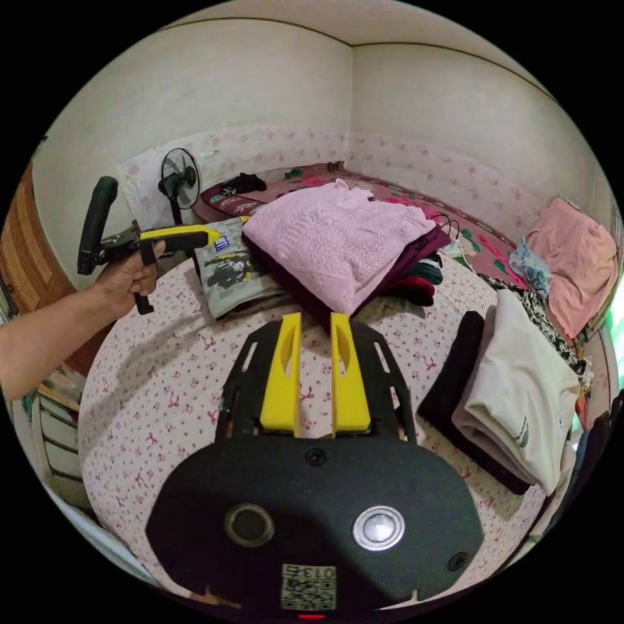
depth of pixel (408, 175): 160.2cm
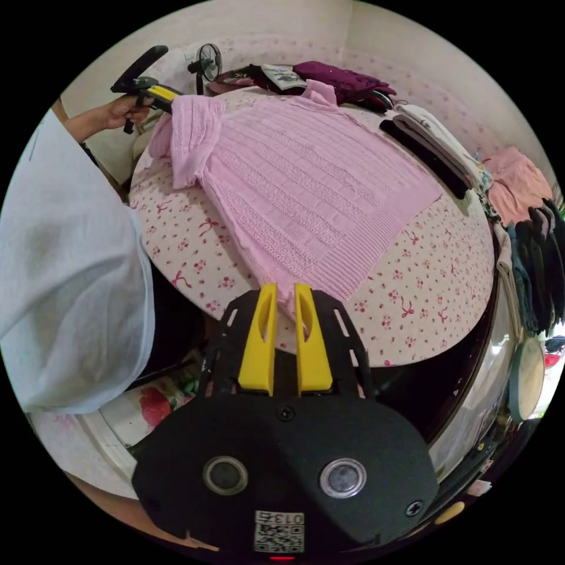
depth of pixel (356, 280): 21.4cm
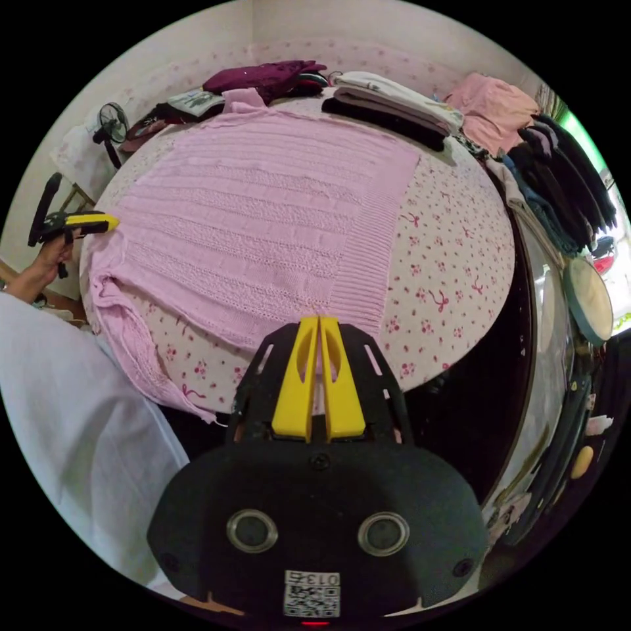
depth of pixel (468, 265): 23.3cm
